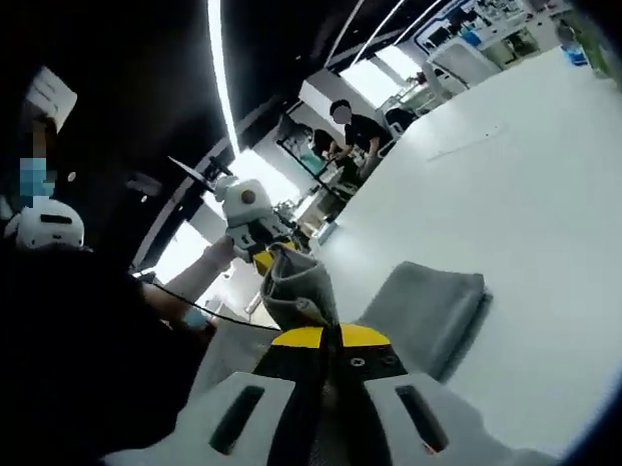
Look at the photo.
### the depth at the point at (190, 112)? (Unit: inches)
93.9 in.

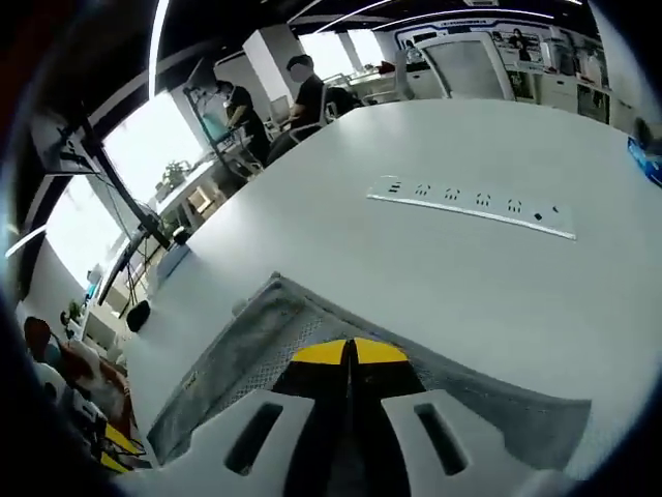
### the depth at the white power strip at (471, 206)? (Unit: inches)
8.8 in.

